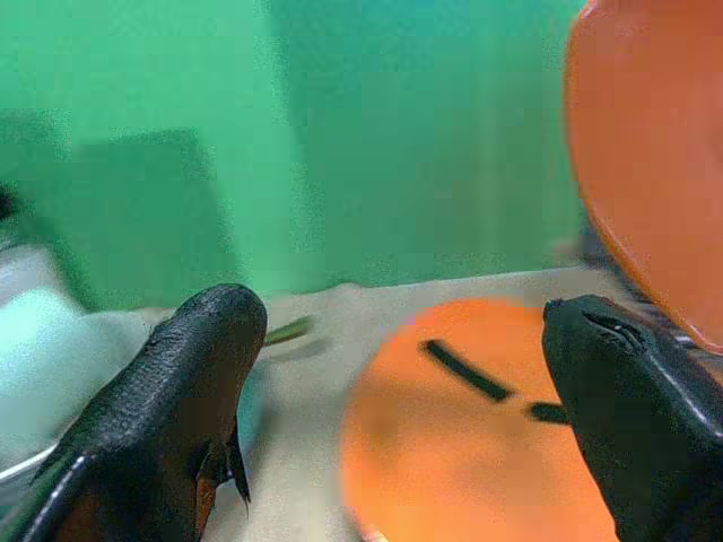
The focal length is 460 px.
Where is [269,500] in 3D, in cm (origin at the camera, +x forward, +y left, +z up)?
(27.2, 5.5, -13.2)

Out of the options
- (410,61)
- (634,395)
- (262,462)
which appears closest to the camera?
(634,395)

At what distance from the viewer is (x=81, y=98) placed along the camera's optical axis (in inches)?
16.00

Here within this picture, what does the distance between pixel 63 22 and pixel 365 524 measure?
1.456ft

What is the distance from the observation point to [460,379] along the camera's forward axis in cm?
32.4

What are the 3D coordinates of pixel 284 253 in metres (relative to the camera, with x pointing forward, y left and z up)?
(0.467, 0.079, 0.023)

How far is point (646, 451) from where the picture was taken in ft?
0.220

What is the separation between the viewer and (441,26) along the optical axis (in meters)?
0.367

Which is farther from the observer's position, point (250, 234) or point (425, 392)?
point (250, 234)

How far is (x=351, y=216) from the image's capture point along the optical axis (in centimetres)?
44.5

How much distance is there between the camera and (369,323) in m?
0.423

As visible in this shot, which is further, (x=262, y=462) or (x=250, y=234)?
(x=250, y=234)

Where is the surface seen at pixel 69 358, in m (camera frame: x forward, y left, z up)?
(0.291, 0.185, -0.051)

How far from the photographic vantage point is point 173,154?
0.425 m

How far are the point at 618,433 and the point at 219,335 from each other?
66 millimetres

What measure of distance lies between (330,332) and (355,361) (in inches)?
2.00

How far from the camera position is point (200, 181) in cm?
43.6

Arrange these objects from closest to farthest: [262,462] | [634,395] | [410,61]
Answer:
[634,395] → [262,462] → [410,61]

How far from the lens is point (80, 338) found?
298mm

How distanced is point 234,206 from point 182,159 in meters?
0.062

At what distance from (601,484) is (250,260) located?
42.8cm

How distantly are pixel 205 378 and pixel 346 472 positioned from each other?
0.705ft

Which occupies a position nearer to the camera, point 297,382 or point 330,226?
point 297,382
